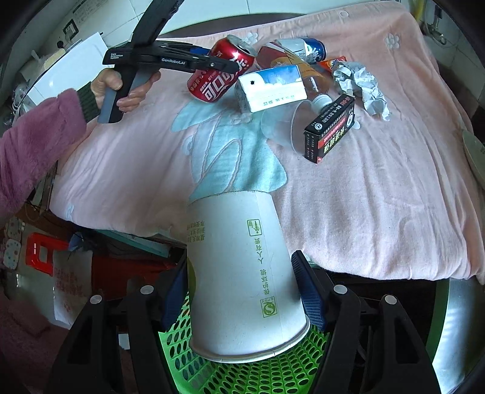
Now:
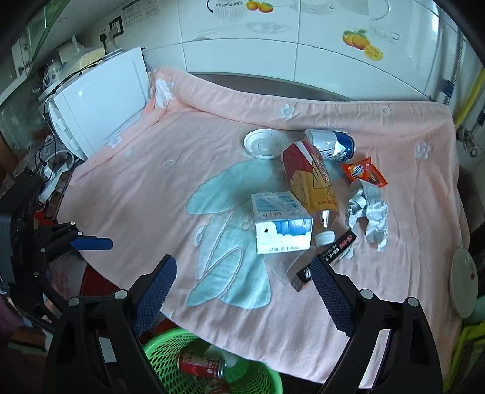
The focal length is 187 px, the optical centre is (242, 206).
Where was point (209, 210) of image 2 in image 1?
[194, 121]
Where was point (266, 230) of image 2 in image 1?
[252, 82]
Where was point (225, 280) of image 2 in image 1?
[228, 172]
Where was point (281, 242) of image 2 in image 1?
[273, 93]
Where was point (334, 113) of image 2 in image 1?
[295, 26]
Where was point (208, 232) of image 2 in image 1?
[198, 138]
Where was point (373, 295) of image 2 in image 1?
on the gripper
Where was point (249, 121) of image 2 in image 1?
hidden
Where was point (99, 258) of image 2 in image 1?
[88, 213]
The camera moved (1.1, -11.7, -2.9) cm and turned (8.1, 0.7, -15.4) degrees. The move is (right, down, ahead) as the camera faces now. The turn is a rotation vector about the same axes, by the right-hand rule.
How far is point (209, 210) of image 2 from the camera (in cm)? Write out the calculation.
Match in image 1: (194, 121)
Lens distortion: too large to triangulate
Estimated depth ≈ 31.4 cm
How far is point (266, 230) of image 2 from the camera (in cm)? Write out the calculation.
Match in image 1: (252, 82)
Lens distortion: too large to triangulate
Estimated depth ≈ 19.8 cm
